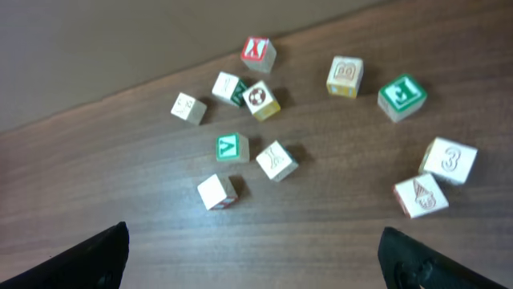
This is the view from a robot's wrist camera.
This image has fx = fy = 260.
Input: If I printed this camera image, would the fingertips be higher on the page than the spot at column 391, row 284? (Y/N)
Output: Y
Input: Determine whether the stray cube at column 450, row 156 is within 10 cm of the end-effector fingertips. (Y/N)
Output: N
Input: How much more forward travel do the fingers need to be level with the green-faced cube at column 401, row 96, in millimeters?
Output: 164 mm
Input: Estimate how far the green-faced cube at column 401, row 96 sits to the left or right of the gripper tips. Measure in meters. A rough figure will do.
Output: right 0.14 m
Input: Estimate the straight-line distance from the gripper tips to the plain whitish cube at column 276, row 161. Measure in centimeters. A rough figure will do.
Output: 18 cm
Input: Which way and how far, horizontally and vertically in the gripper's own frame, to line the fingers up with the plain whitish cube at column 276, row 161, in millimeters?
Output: right 23 mm and down 59 mm
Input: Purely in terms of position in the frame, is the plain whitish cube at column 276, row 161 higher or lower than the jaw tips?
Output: higher
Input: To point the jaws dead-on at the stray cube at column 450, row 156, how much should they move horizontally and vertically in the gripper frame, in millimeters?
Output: right 163 mm and down 28 mm
